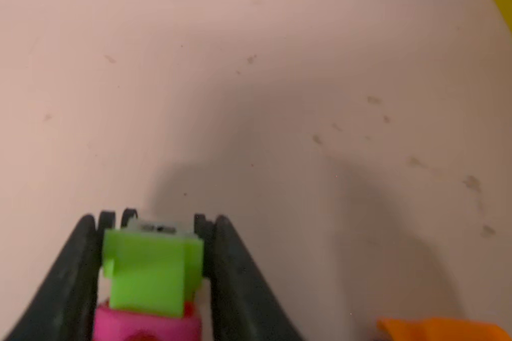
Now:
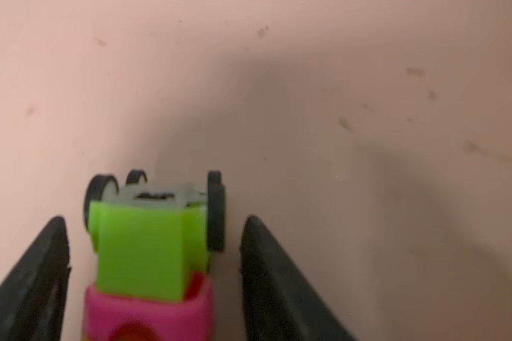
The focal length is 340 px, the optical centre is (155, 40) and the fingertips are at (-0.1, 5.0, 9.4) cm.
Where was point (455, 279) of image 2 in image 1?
[395, 263]
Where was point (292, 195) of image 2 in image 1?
[270, 196]
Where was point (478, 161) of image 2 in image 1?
[418, 172]
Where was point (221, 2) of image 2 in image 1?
[217, 32]
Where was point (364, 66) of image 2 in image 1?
[334, 93]
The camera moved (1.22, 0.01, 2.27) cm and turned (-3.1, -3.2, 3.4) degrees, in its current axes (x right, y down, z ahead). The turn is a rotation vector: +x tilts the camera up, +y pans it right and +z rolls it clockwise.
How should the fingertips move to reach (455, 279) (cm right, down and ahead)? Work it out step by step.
Match in image 1: (395, 263)
Lens distortion: small
Without the rotation = (395, 263) rotated by (3.1, 3.2, -3.4) degrees = (429, 231)
Parallax in y = 231 - 279 = -48 px
Pixels from centre = 231 - 40 = 191 px
Depth = (focal length × move down - pixels from centre × move ahead) / parallax = (340 × 0.01 - 191 × 2.27) / (-48) = (3.4 - 433.57) / (-48) = -430.17 / (-48) = 9.0 cm
Right of the camera ≈ 8.0 cm
Down from the camera ≈ 5.9 cm
From the fingertips = (right, down, depth) - fingertips = (8.0, 5.9, 9.0) - (-0.1, 5.0, 9.4) = (8.1, 0.9, -0.4) cm
Between the fingers? no
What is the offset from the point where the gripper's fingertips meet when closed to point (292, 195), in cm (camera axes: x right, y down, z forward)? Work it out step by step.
Match in image 1: (270, 196)
Lens distortion: small, but non-square pixels can throw off triangulation
Depth ≈ 10.4 cm
Right of the camera ≈ 4.2 cm
Down from the camera ≈ 4.5 cm
From the fingertips = (right, down, depth) - fingertips = (4.2, 4.5, 10.4) - (-0.1, 5.0, 9.4) = (4.3, -0.5, 1.0) cm
Between the fingers? maybe
